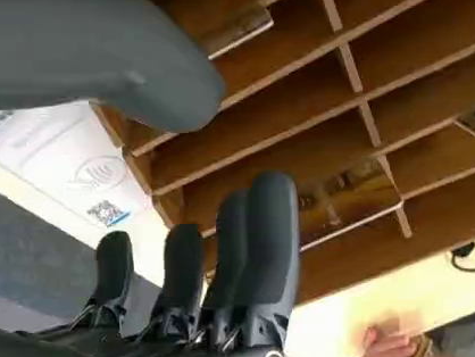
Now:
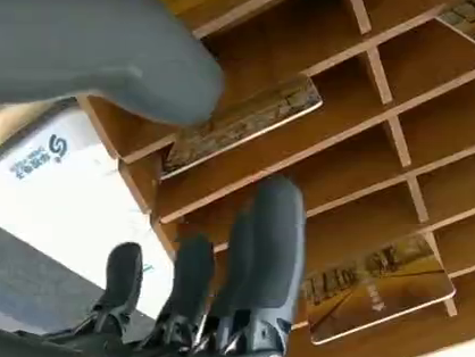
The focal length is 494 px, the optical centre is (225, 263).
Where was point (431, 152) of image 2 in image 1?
[381, 78]
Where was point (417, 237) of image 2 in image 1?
[371, 160]
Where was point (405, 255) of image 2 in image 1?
[359, 176]
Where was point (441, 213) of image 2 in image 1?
[392, 136]
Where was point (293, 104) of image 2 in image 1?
[248, 28]
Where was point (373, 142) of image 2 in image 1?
[327, 72]
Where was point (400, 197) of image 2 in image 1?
[354, 122]
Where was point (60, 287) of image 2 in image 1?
[40, 261]
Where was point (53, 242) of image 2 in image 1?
[30, 195]
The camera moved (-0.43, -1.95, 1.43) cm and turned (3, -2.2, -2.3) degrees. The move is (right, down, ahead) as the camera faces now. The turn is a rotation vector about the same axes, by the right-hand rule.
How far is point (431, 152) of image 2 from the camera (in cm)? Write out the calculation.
In image 1: (381, 78)
Lens distortion: small
Corrected for the turn = (381, 78) rotated by (-3, 2.2, 2.3) degrees = (406, 111)
Disparity in y = 111 - 152 = -41 px
Pixels from centre = 111 - 263 = -152 px
Depth = (focal length * move down - pixels from centre * move ahead) / disparity = (494 * (-1.95) - (-152) * 1.43) / (-41) = (-963.3 - (-217.36)) / (-41) = -745.94 / (-41) = 18.2 cm
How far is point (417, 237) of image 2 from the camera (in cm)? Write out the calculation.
In image 1: (371, 160)
Lens distortion: small
Corrected for the turn = (371, 160) rotated by (-3, 2.2, 2.3) degrees = (394, 192)
Disparity in y = 192 - 237 = -45 px
Pixels from centre = 192 - 263 = -71 px
Depth = (focal length * move down - pixels from centre * move ahead) / disparity = (494 * (-1.95) - (-71) * 1.43) / (-45) = (-963.3 - (-101.53)) / (-45) = -861.77 / (-45) = 19.2 cm
